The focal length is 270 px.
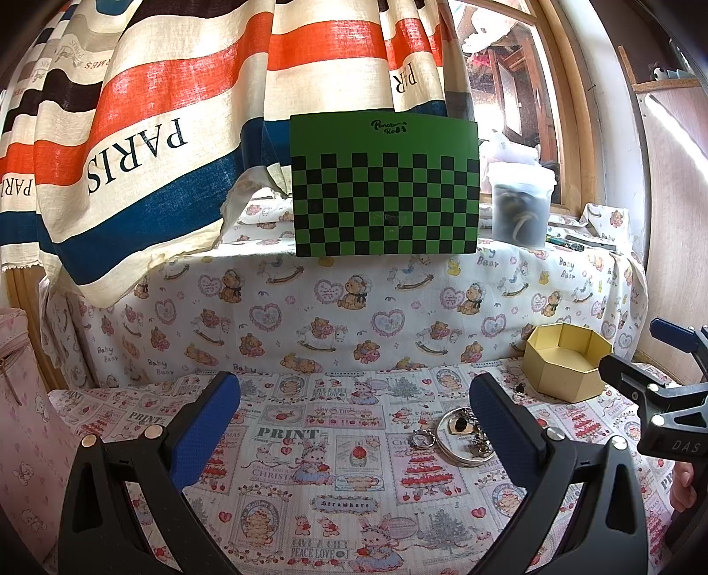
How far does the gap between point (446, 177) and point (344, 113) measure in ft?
0.348

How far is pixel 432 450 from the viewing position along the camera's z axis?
190 mm

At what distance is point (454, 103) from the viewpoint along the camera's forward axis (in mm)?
240

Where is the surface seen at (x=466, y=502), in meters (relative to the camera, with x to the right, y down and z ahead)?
(0.080, 0.145, 0.136)

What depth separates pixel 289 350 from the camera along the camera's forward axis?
11.57 inches

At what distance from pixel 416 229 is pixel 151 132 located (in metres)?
0.283

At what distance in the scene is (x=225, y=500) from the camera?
138 mm

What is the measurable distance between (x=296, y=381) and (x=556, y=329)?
0.349 m

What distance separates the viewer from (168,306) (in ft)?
0.885

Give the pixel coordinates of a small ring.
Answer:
(422, 439)

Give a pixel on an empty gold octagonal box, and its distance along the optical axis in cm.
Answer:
(564, 367), 21.0 cm

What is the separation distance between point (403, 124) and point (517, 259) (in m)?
0.194

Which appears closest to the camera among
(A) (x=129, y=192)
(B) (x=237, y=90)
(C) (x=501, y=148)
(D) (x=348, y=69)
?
(A) (x=129, y=192)

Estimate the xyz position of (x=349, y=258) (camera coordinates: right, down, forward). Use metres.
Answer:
(-0.003, -0.036, 0.263)

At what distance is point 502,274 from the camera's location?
27.5 centimetres

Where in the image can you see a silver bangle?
(460, 436)

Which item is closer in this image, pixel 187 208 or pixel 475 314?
pixel 187 208

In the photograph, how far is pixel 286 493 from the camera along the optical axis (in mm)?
151

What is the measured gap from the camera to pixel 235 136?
23.5 centimetres

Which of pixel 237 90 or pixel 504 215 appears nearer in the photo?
pixel 237 90

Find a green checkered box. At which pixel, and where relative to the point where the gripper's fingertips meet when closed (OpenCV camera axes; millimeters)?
(385, 190), offset (29, -125, 91)
